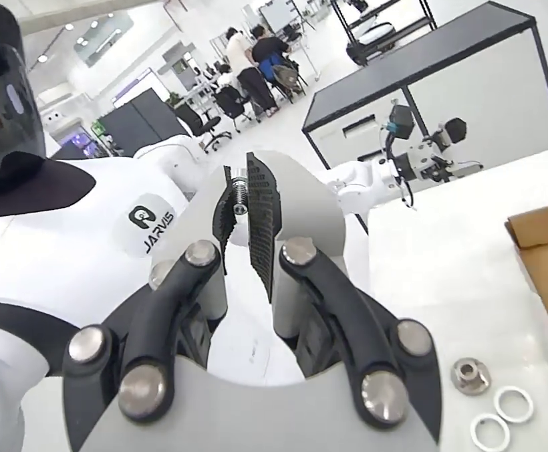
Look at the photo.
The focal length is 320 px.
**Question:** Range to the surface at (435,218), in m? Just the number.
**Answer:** 0.796

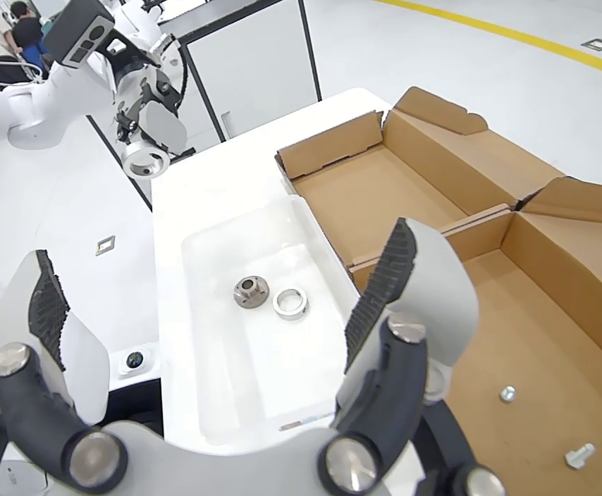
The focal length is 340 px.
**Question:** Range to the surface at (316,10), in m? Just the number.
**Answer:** 3.564

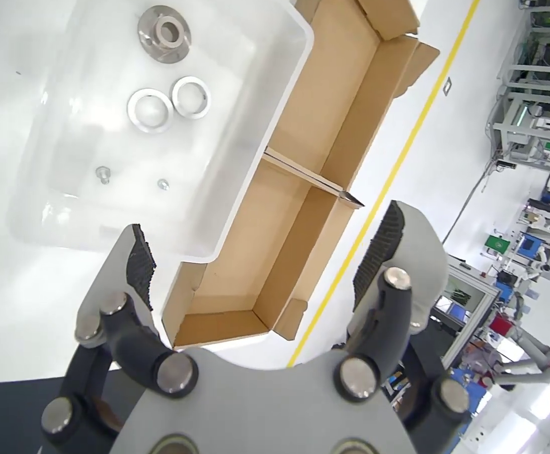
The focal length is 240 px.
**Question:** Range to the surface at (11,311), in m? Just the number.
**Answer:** 0.282

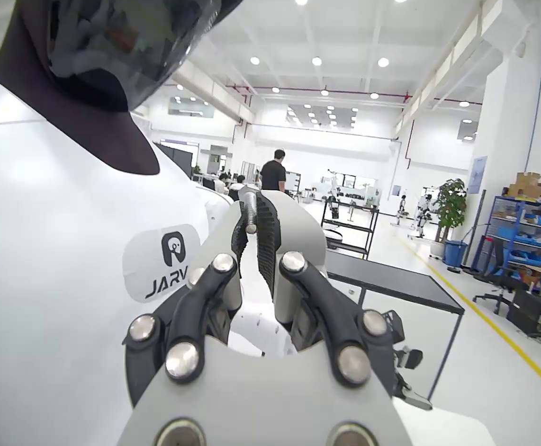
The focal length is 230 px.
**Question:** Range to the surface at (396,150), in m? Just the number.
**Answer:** 6.496

